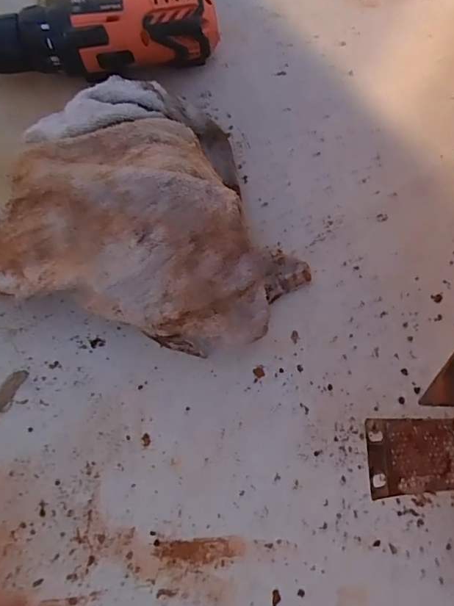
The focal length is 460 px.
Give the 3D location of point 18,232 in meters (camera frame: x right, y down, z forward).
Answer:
(-0.137, -0.047, 0.310)

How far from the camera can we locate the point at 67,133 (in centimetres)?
31.8

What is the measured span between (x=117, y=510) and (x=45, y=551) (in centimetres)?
4.9

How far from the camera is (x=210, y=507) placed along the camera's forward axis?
0.30 m

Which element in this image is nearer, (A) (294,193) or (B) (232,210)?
(B) (232,210)

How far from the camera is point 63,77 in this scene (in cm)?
36.0

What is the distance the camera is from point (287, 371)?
1.039 feet

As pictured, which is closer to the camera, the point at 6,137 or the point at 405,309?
the point at 405,309

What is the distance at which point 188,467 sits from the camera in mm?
304

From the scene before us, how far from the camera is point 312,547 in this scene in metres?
0.29

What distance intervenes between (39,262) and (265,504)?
0.699 feet

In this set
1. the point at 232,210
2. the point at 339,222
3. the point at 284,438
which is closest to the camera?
the point at 232,210

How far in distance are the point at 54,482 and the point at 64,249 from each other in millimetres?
151

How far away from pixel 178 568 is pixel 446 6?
1.576 ft

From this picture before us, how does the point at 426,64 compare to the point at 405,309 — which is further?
the point at 426,64

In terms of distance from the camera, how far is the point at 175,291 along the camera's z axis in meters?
0.28

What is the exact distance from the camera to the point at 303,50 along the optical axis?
375 mm

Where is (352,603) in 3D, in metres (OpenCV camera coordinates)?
(0.078, 0.186, 0.285)

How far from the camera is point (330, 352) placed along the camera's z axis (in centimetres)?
31.9

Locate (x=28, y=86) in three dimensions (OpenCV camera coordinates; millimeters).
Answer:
(-154, -169, 364)

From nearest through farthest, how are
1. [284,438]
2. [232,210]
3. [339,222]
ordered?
1. [232,210]
2. [284,438]
3. [339,222]

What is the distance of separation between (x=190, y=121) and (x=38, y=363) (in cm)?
20.5

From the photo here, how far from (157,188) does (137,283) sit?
0.06 meters
